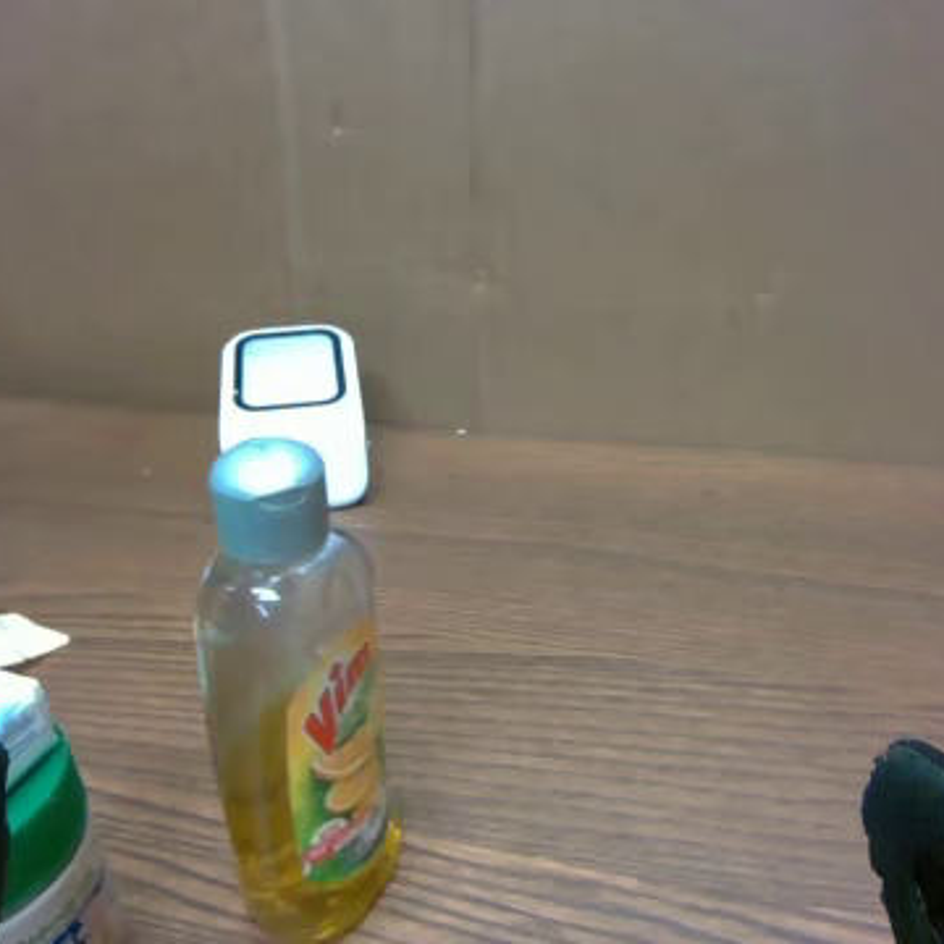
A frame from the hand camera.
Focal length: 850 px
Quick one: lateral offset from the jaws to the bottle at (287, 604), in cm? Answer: left: 4.9 cm
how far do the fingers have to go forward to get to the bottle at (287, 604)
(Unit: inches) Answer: 4.9 in
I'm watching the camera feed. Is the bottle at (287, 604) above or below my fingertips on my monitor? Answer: above
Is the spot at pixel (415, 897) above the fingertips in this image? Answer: no
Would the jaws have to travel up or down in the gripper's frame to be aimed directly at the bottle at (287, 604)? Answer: down
